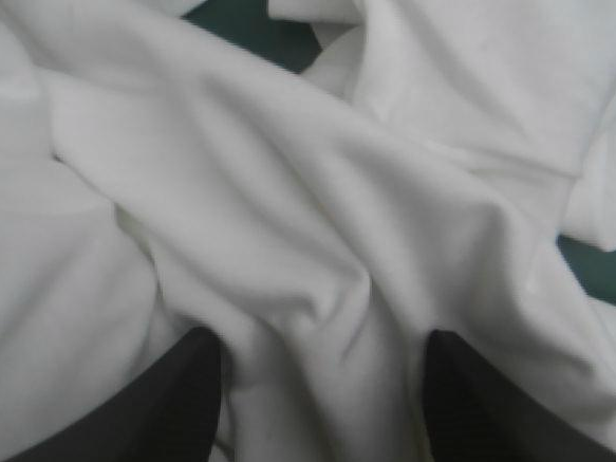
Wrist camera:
Input: From the end effector's own viewpoint, up or down to point at the cloth located at [173, 182]?
Output: up
Input: How far should I advance the hand so its fingertips are level with the cloth located at [173, 182]?
Output: 1.3 centimetres
Input: How far left/right must the TCP travel to sit in line with the cloth located at [173, 182]?
Output: left: 3.4 centimetres
